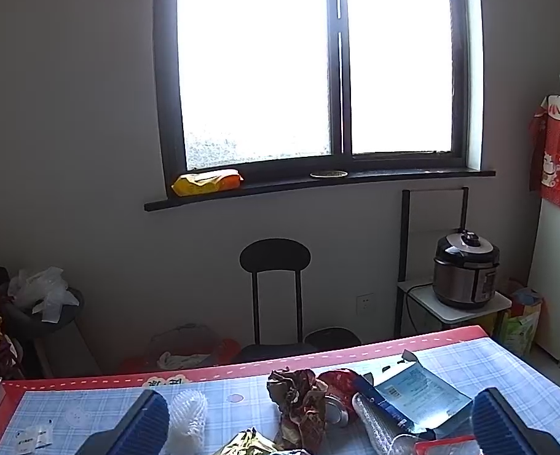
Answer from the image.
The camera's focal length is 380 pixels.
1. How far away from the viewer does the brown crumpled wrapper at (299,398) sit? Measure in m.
0.51 meters
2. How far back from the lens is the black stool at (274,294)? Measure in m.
1.52 meters
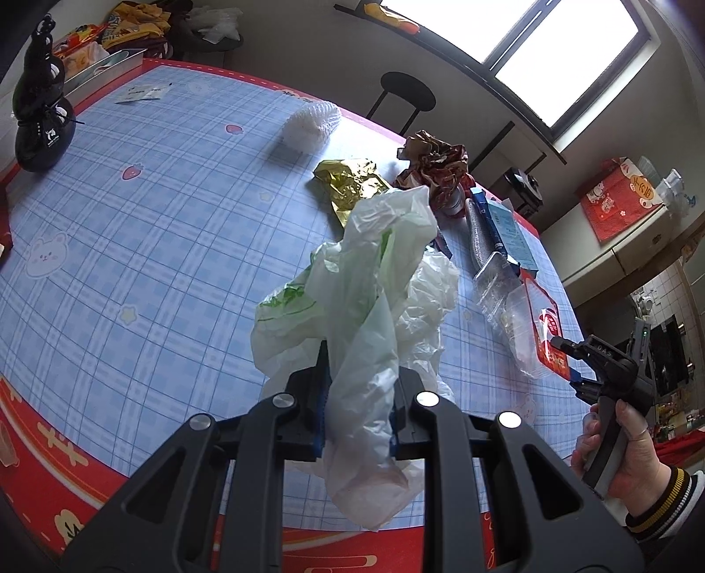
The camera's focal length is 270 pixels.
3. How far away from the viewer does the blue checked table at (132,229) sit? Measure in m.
0.19 meters
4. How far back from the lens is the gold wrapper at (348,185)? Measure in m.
0.31 meters
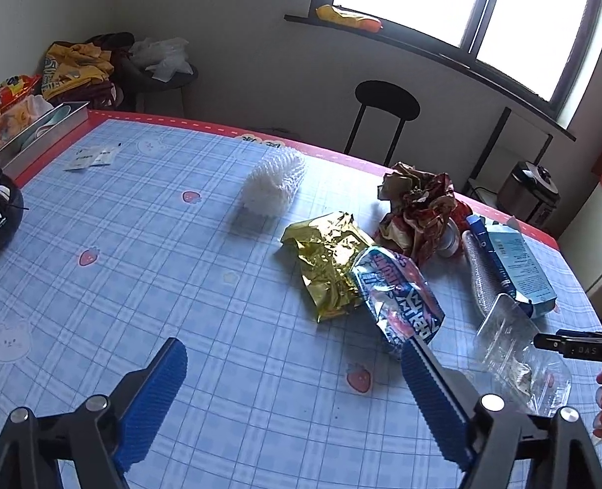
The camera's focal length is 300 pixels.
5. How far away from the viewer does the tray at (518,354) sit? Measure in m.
0.29 meters
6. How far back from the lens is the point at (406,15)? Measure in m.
0.97 meters
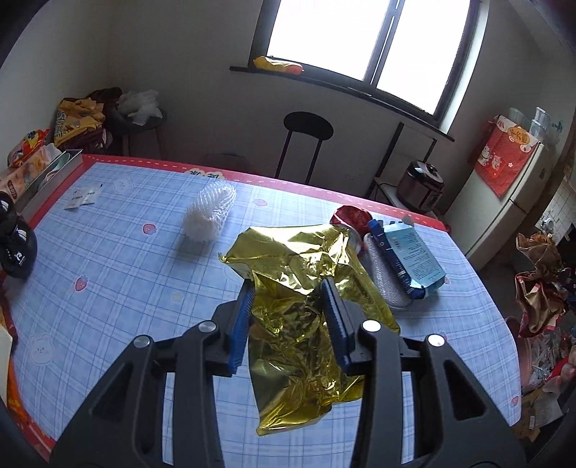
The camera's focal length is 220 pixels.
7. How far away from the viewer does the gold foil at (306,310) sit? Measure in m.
0.13 meters
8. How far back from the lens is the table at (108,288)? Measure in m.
0.23 meters
